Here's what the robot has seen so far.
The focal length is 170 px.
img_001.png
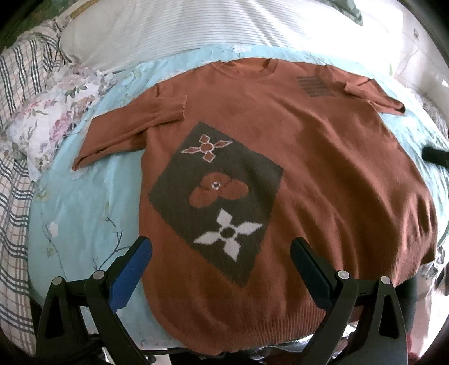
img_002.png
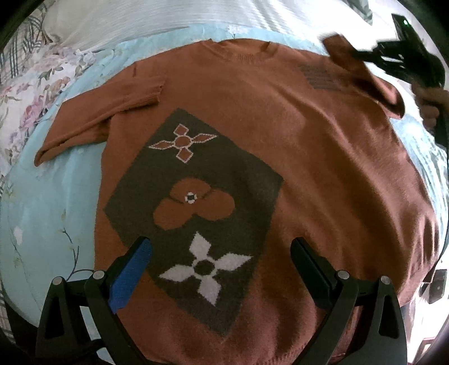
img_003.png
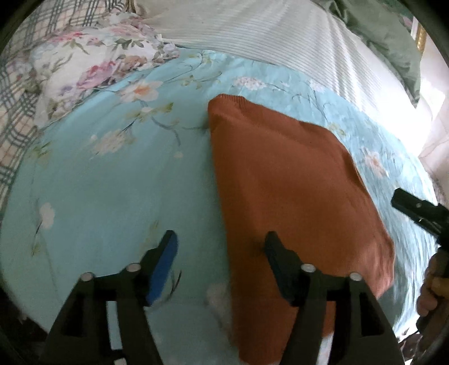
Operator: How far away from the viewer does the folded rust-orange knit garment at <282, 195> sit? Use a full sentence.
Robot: From where the picture was taken, the folded rust-orange knit garment at <282, 195> is about 15.6 cm away.
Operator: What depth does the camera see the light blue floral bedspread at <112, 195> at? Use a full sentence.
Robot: The estimated depth of the light blue floral bedspread at <112, 195> from the camera is 16.2 cm.
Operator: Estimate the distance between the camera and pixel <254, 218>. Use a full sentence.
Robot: The estimated depth of pixel <254, 218> from the camera is 13.6 cm.
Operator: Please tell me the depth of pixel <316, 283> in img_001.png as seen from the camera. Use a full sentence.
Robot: Looking through the camera, pixel <316, 283> in img_001.png is about 7.0 cm away.
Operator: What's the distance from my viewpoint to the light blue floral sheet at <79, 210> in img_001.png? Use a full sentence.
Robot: The light blue floral sheet at <79, 210> in img_001.png sits 21.2 cm from the camera.
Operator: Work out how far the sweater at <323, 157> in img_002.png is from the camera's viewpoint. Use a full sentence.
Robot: The sweater at <323, 157> in img_002.png sits 17.5 cm from the camera.
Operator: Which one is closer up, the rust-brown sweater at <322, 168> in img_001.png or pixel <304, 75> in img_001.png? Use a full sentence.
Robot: In the depth comparison of the rust-brown sweater at <322, 168> in img_001.png and pixel <304, 75> in img_001.png, the closer one is the rust-brown sweater at <322, 168> in img_001.png.
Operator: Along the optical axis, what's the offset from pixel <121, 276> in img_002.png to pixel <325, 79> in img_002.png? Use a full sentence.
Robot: The offset in depth of pixel <325, 79> in img_002.png relative to pixel <121, 276> in img_002.png is 18.1 cm.
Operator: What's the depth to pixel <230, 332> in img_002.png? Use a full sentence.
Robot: The distance between the camera and pixel <230, 332> in img_002.png comes out to 9.7 cm.
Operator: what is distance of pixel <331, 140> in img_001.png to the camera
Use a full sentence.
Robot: The z-distance from the camera to pixel <331, 140> in img_001.png is 22.0 cm.
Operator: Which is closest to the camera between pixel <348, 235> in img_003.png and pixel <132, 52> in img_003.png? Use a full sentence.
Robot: Of pixel <348, 235> in img_003.png and pixel <132, 52> in img_003.png, the shallower in depth is pixel <348, 235> in img_003.png.
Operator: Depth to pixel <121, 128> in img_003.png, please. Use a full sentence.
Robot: Looking through the camera, pixel <121, 128> in img_003.png is about 22.0 cm away.
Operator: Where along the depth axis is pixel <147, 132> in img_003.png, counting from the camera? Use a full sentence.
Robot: The distance between the camera and pixel <147, 132> in img_003.png comes out to 22.4 cm.
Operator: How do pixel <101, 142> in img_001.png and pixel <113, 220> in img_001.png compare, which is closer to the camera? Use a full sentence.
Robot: From the camera's viewpoint, the closer of pixel <101, 142> in img_001.png and pixel <113, 220> in img_001.png is pixel <113, 220> in img_001.png.
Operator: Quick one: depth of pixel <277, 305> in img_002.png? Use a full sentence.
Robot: The distance between the lens and pixel <277, 305> in img_002.png is 10.6 cm.
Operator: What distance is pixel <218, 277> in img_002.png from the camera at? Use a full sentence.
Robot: Measured from the camera, pixel <218, 277> in img_002.png is 11.8 cm away.
